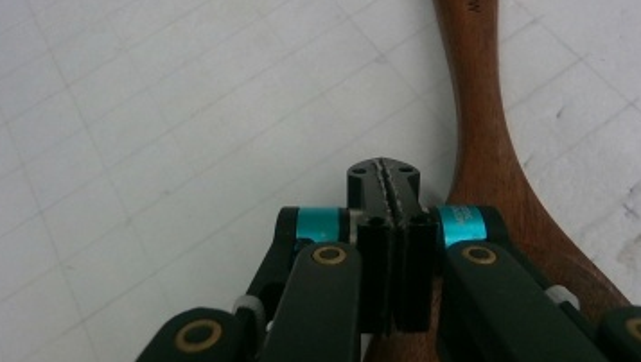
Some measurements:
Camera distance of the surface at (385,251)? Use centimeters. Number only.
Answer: 7.1
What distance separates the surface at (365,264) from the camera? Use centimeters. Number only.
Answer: 7.2
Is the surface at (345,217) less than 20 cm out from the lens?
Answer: yes
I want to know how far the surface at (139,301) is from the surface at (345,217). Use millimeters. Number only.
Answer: 74
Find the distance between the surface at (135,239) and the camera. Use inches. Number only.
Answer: 4.7
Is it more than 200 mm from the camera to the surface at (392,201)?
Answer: no
